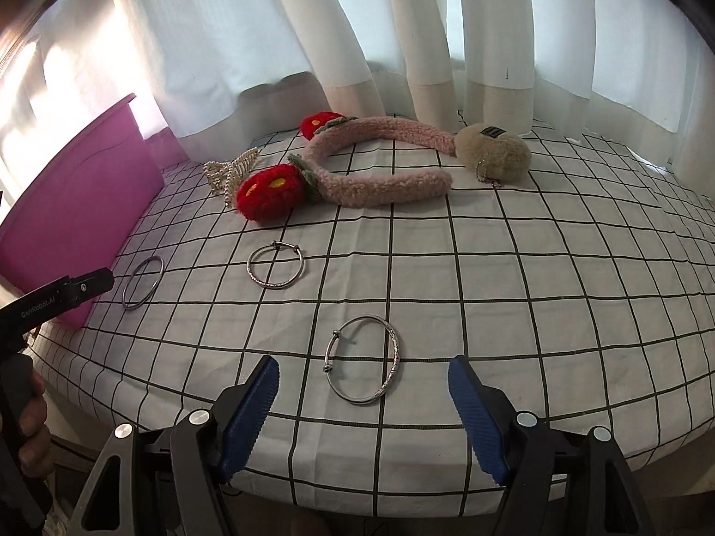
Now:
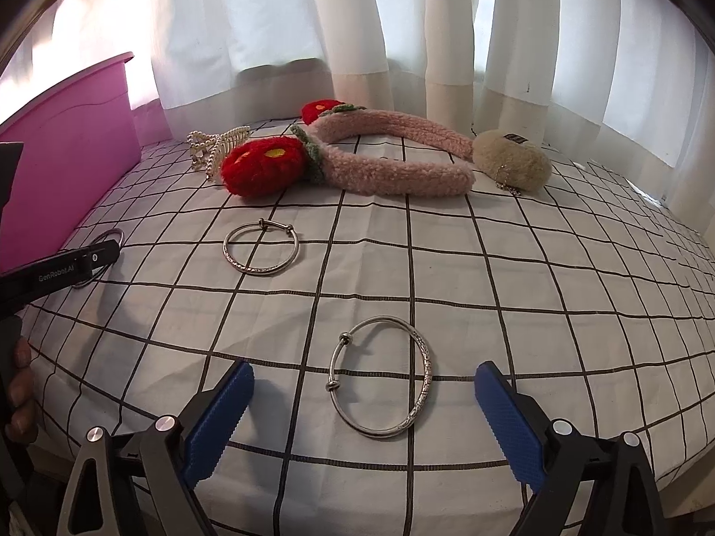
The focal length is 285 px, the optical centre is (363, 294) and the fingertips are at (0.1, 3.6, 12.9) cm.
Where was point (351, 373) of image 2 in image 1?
[342, 358]
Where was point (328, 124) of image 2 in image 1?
[323, 142]
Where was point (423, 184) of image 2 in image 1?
[403, 193]
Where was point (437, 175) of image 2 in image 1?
[414, 184]
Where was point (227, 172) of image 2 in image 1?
[241, 203]
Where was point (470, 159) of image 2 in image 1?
[455, 155]
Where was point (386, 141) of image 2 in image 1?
[379, 147]
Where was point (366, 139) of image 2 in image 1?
[360, 146]
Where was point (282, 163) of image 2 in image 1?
[284, 191]
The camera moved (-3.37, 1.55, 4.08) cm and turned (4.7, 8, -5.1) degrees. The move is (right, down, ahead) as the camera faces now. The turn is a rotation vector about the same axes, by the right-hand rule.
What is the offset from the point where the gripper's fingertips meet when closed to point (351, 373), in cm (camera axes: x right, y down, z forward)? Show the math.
In image 1: (342, 358)
Lens distortion: small
With the camera's turn undone = (342, 358) rotated by (-4.7, -8, 5.1) degrees = (293, 381)
Parallax in x = 293 - 351 = -58 px
Pixels from centre = 293 - 363 = -70 px
Depth = (focal length * move right - pixels from centre * move ahead) / parallax = (285 * (-3.37) - (-70) * 4.08) / (-58) = (-960.45 - (-285.6)) / (-58) = -674.85 / (-58) = 11.6 cm
Right of the camera = (x - centre x) * depth / focal length = (351 - 363) * 11.6 / 285 = -0.5 cm
Down from the camera = (y - centre y) * depth / focal length = (373 - 294) * 11.6 / 285 = 3.2 cm
Offset = (right, down, depth) - fingertips = (-0.5, 3.2, 11.6) - (0.1, 3.6, 12.9) = (-0.6, -0.4, -1.3) cm
Would closing now pinch that exact spot? yes
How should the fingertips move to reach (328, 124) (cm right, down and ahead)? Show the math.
In image 1: (323, 142)
Lens distortion: too large to triangulate
Depth ~ 23.2 cm
Right of the camera ~ -3.3 cm
Down from the camera ~ -15.9 cm
Offset = (right, down, depth) - fingertips = (-3.3, -15.9, 23.2) - (0.1, 3.6, 12.9) = (-3.4, -19.5, 10.3) cm
Would closing now pinch that exact spot? no
